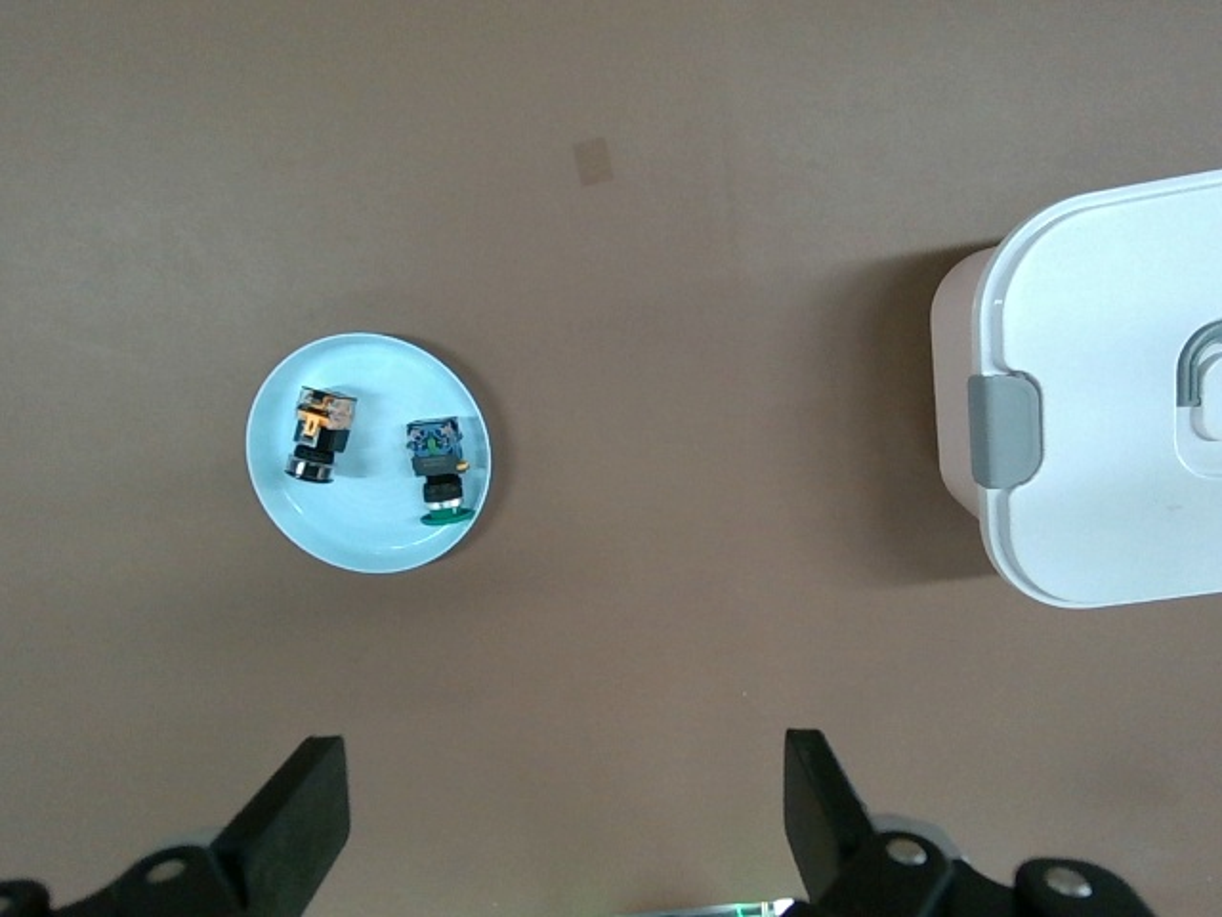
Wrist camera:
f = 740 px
The picture puts the light-blue plate at a depth of 0.585 m.
The vector from the handle at (1188, 371) to the orange switch at (321, 432) has a length of 0.543 m.
Tip to tip, the orange switch measures about 0.067 m.
Of the handle and the orange switch, the camera is farther from the orange switch.
